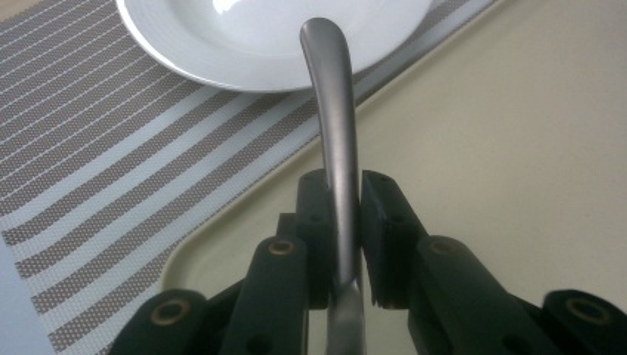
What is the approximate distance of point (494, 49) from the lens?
21.6 centimetres

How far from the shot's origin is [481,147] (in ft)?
0.636

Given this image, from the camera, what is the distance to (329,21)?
10.1 cm

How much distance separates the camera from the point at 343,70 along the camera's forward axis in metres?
0.097

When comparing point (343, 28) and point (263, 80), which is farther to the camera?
point (343, 28)

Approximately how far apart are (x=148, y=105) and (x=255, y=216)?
108 mm

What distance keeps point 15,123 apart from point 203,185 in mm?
138

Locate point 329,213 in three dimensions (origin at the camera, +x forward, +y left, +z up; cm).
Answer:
(7.8, -0.4, -0.9)

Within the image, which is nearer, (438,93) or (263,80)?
(263,80)

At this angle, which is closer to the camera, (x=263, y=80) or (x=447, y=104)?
(x=263, y=80)

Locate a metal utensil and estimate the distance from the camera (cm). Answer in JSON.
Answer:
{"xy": [336, 124], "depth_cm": 9.4}

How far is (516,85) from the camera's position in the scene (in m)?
0.208

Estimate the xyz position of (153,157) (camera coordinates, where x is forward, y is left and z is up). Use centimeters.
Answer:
(19.9, 10.0, 1.3)

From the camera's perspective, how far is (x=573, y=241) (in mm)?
175

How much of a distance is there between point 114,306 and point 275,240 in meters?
0.149

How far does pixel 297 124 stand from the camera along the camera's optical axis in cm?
20.4

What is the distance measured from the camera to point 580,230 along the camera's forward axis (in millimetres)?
177

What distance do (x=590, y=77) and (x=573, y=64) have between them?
0.045 feet
